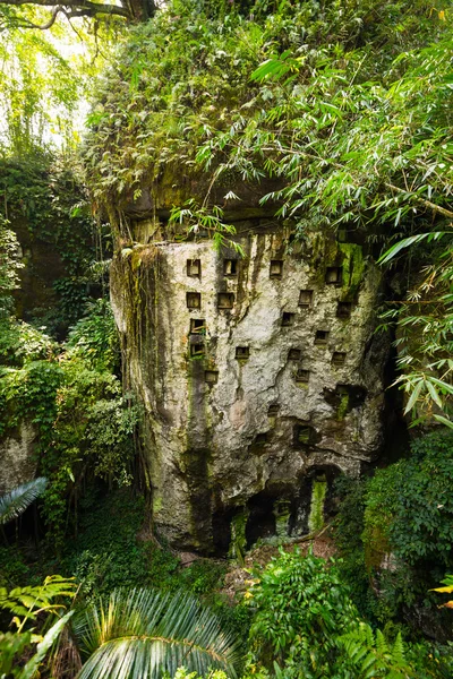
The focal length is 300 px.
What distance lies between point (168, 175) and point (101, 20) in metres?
5.85

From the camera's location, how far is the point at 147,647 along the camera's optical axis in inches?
106

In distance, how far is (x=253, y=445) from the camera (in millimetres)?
4898

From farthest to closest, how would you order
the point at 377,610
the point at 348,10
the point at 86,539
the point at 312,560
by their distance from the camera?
1. the point at 86,539
2. the point at 348,10
3. the point at 377,610
4. the point at 312,560

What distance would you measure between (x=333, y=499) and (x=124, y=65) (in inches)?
313

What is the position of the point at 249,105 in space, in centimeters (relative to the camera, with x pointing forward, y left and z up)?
(392, -30, 302)

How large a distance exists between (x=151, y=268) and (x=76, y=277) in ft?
14.9

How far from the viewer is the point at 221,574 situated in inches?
192

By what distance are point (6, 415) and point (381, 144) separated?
18.8 feet

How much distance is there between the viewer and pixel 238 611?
161 inches

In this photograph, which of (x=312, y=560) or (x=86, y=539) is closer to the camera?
(x=312, y=560)

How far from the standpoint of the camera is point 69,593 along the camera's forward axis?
234cm

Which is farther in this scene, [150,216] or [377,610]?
[150,216]

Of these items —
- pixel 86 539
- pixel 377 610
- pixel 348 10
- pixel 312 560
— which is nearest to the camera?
pixel 312 560

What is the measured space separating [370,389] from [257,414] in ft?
5.89

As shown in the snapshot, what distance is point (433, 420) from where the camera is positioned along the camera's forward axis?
13.5 ft

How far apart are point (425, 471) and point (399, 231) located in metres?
3.18

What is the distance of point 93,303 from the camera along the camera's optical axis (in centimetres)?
721

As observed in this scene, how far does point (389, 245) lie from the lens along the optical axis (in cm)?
437

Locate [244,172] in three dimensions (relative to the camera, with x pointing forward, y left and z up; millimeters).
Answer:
(3939, -228, 2167)

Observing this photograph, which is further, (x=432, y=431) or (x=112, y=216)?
(x=112, y=216)

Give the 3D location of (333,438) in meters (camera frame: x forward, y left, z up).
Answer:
(4.95, -1.74, -1.61)

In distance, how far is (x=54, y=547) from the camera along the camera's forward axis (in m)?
4.92
